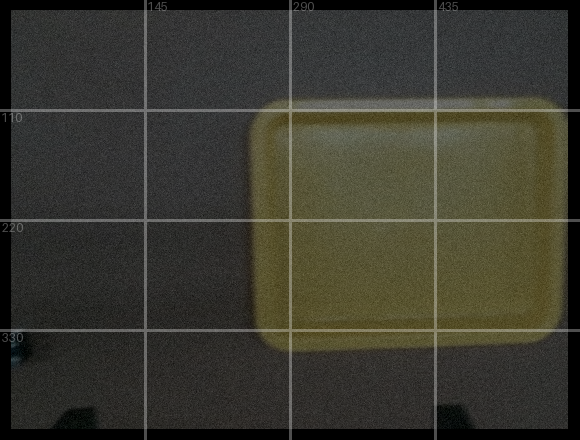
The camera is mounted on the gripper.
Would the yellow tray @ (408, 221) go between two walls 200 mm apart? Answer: No.
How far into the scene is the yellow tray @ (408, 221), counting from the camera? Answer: Roughly 626 mm.
